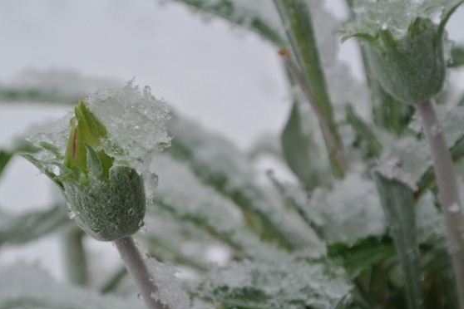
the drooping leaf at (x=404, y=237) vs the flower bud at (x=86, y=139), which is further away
The drooping leaf.
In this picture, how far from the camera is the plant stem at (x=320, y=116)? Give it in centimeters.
24.7 centimeters.
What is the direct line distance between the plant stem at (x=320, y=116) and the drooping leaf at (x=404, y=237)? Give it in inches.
1.8 inches.
